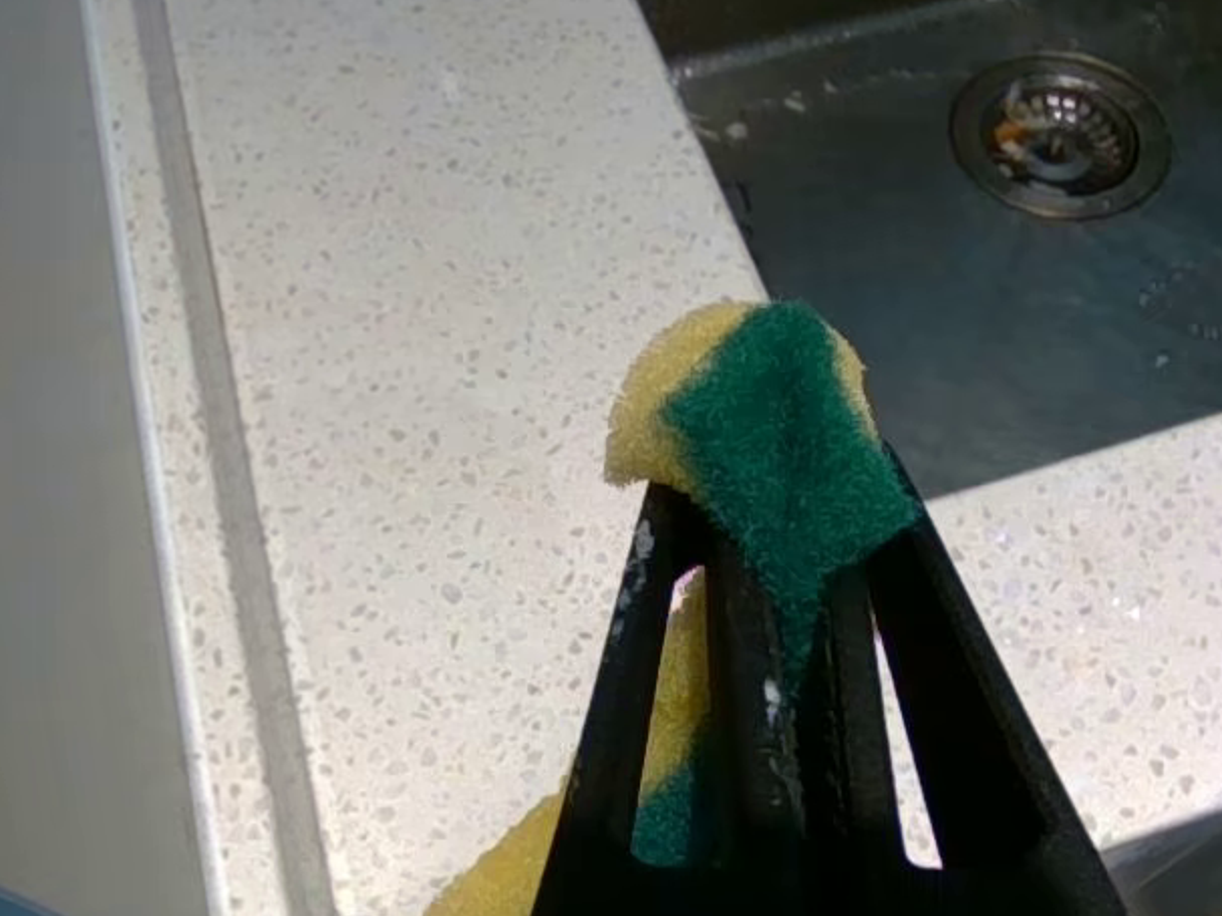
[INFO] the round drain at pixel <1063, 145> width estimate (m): 0.11
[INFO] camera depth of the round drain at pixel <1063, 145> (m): 0.68
